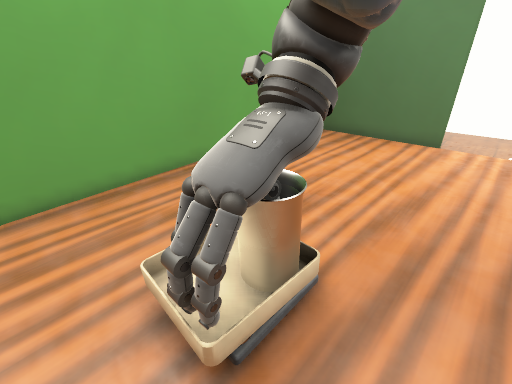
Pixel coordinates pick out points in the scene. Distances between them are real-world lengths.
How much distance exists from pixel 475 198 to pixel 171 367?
57.6 cm

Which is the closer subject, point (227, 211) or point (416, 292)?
point (227, 211)

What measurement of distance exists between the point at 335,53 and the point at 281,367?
0.867 ft

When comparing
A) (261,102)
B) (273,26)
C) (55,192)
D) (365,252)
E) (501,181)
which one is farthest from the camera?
(273,26)

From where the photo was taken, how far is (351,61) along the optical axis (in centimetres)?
19.3

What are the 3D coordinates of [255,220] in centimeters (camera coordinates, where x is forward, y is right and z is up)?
(22.6, 0.0, -2.5)

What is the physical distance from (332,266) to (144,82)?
525 millimetres

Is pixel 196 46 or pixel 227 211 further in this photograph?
pixel 196 46

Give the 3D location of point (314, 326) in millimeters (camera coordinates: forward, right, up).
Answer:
(265, 61, -139)

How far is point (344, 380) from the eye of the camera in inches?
8.66

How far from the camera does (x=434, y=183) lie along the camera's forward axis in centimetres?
54.9

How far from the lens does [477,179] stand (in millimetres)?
560

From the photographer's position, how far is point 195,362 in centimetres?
23.7

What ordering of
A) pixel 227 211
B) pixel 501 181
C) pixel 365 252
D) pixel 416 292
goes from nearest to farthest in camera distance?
pixel 227 211, pixel 416 292, pixel 365 252, pixel 501 181

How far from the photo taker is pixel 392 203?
1.575 feet

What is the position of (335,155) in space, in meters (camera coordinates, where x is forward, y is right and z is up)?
(0.724, 0.225, 0.103)

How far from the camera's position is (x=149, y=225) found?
0.439 metres

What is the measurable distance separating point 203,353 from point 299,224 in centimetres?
13.2

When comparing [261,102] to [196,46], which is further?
[196,46]

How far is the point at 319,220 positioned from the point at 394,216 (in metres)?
0.131

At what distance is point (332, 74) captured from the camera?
19.4cm

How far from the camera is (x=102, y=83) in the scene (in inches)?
19.61

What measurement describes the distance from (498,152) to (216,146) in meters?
3.992
